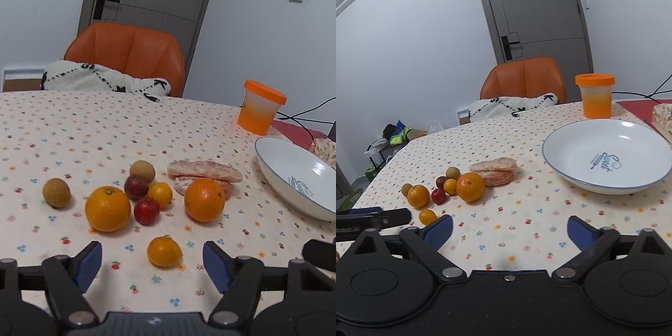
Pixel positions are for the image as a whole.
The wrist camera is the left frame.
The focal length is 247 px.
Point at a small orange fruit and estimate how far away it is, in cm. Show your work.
Position in the image: (164, 251)
Endpoints: (147, 257), (179, 246)
Span in pixels = √((179 − 147)² + (257 − 246)²) = 34 px
True span ≈ 2.6 cm
Depth = focal length × true span / span in pixels = 247 × 2.6 / 34 = 18.9 cm
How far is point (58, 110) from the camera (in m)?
0.38
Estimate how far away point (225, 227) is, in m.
0.24
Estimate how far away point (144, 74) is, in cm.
89.0
